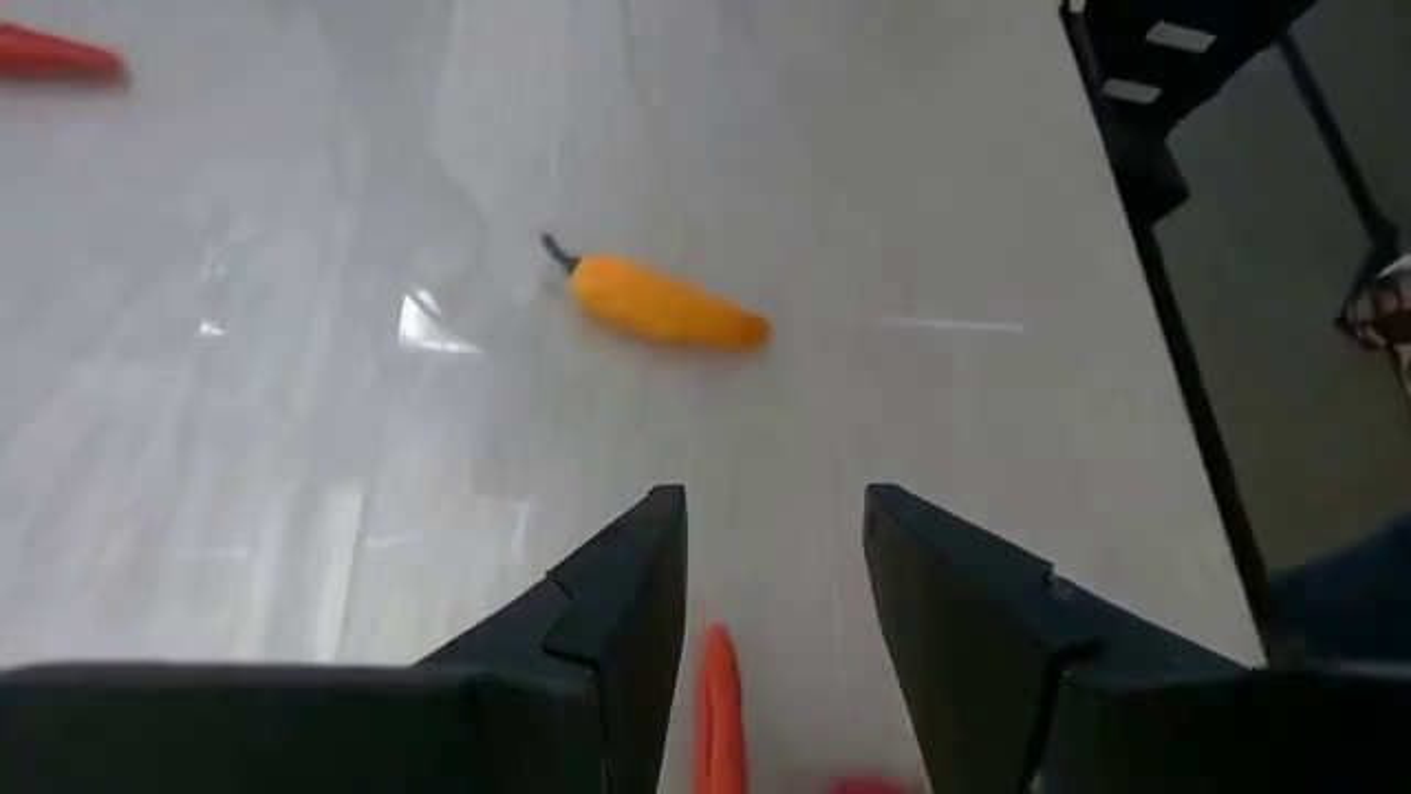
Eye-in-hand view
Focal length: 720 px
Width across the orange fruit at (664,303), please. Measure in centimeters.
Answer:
1.7 cm.
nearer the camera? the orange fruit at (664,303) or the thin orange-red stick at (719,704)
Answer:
The thin orange-red stick.
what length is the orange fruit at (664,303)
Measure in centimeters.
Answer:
5.6 cm.
